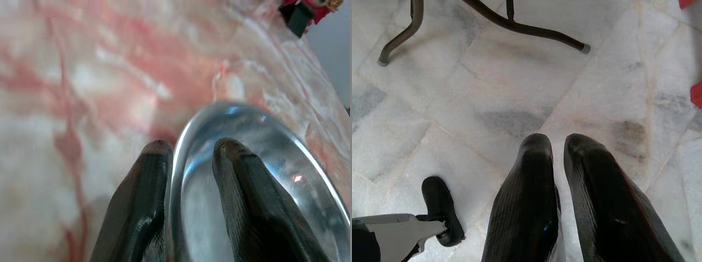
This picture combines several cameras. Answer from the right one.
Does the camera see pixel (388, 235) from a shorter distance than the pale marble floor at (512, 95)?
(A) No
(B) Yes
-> B
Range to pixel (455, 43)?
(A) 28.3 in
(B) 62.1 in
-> A
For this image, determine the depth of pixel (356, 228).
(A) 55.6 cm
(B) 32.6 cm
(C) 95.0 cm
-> B
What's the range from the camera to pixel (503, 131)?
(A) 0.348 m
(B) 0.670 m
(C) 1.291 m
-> B
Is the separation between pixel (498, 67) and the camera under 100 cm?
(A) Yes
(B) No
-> A
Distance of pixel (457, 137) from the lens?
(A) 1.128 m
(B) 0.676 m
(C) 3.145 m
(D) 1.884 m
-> B
